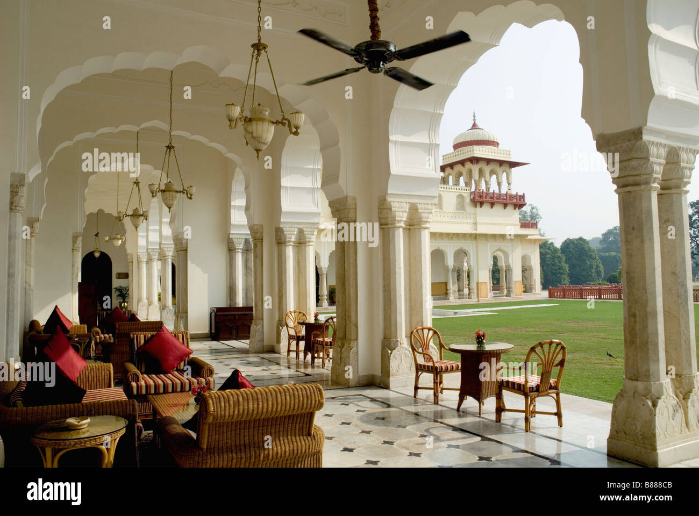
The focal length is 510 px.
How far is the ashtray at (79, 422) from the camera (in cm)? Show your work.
Opposite edges: (64, 422), (90, 420)
Physical size ≈ 16.5 cm
Size in the image = √((90 - 64)² + (422 - 420)²) = 26 px
Distance from the camera = focal length · physical size / size in the image = 510 · 16.5 / 26 = 323.7 cm
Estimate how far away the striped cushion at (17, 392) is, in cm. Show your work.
Opposite edges: (20, 380), (16, 407)
Physical size ≈ 21.2 cm
Size in the image = √((20 - 16)² + (407 - 380)²) = 27 px
Distance from the camera = focal length · physical size / size in the image = 510 · 21.2 / 27 = 400.4 cm
